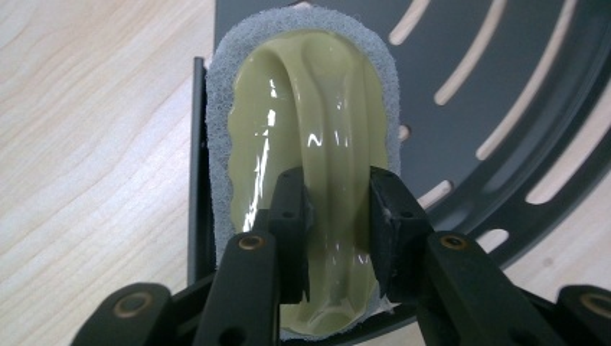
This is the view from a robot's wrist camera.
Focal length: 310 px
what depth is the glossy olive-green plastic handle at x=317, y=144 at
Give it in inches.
3.7in
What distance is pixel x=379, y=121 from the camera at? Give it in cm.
11.4cm
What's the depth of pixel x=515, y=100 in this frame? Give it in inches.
6.9in
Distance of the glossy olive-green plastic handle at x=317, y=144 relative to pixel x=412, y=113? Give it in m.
0.096m
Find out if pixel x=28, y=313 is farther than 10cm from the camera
Yes
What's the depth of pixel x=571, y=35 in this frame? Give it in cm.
17.5cm
